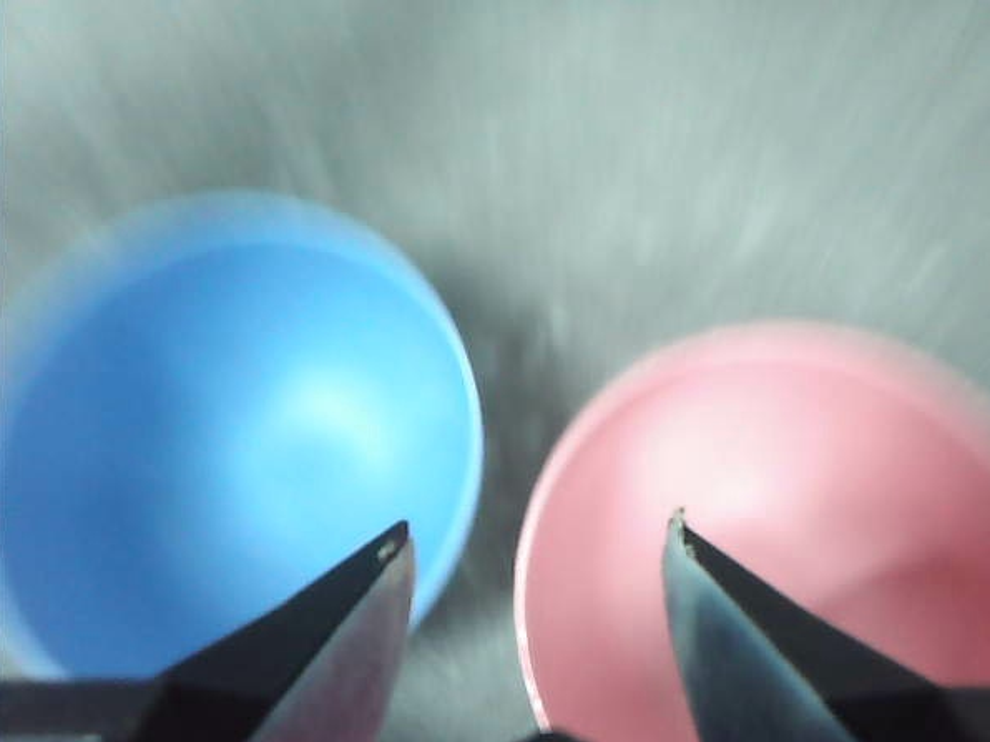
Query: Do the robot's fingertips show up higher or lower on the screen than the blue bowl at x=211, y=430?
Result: Lower.
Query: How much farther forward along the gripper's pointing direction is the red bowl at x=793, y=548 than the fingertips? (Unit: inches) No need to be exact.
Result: 4 inches.
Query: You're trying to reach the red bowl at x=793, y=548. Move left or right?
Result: Right.
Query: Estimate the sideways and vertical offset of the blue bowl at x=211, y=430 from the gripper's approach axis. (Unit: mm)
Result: 115 millimetres left / 35 millimetres down.
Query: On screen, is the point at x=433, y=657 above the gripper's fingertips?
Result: No.
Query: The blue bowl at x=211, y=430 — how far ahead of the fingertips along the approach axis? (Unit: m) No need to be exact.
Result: 0.13 metres.
